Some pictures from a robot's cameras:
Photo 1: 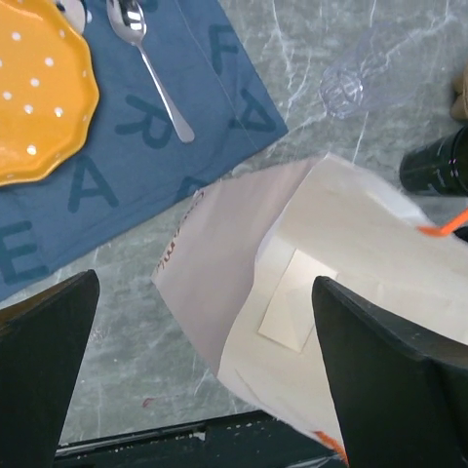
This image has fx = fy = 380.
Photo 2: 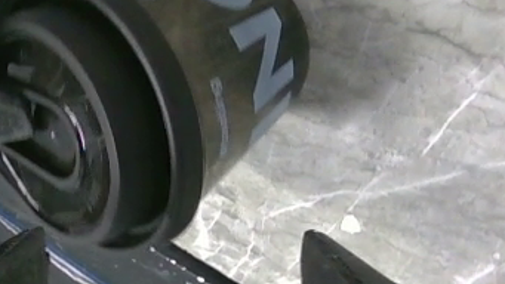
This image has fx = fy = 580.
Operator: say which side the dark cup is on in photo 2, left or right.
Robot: left
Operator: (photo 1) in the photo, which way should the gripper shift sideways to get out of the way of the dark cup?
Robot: left
